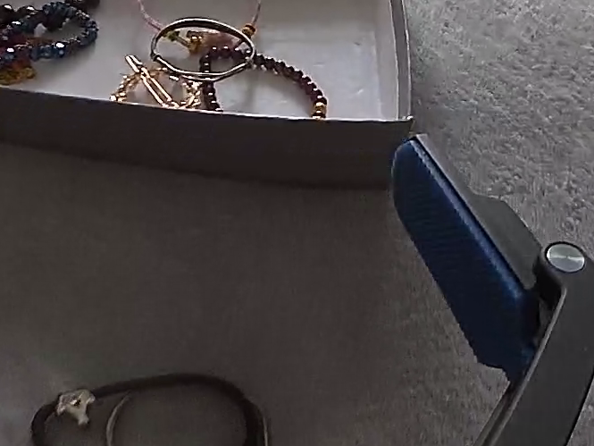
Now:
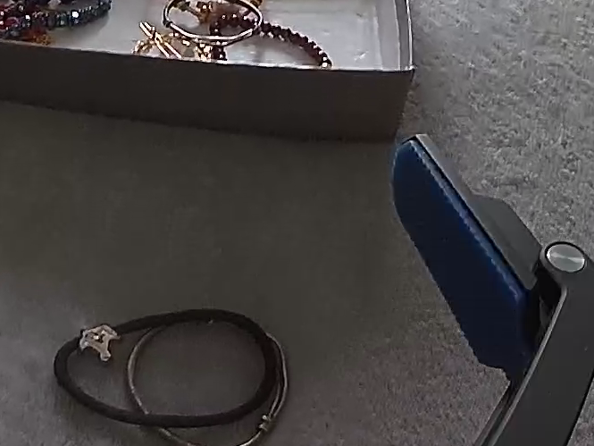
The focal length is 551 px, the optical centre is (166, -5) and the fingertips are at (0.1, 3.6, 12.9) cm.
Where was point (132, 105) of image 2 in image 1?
[117, 148]
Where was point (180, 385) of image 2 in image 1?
out of view
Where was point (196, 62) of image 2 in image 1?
[183, 102]
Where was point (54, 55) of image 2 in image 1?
[36, 97]
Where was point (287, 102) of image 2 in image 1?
[278, 146]
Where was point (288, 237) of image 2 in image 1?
[275, 294]
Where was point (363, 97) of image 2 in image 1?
[360, 142]
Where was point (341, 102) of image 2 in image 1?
[336, 146]
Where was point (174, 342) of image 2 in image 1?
[154, 407]
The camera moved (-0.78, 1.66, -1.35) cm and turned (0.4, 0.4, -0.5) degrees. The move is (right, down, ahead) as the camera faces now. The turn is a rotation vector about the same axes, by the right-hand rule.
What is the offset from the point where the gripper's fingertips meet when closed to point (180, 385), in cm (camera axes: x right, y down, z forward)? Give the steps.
In image 1: out of view, so can't triangulate
Depth by eye: about 12.4 cm
Right of the camera: about 0.4 cm
Down from the camera: about 10.8 cm
Offset = (right, down, depth) - fingertips = (0.4, 10.8, 12.4) - (0.1, 3.6, 12.9) = (0.3, 7.2, -0.5) cm
Between the fingers? no
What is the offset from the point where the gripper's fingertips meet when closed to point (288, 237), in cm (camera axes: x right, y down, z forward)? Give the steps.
In image 1: (275, 294)
Lens distortion: too large to triangulate
Depth by eye: about 16.6 cm
Right of the camera: about 4.0 cm
Down from the camera: about 8.0 cm
Offset = (right, down, depth) - fingertips = (4.0, 8.0, 16.6) - (0.1, 3.6, 12.9) = (3.9, 4.4, 3.7) cm
Between the fingers? no
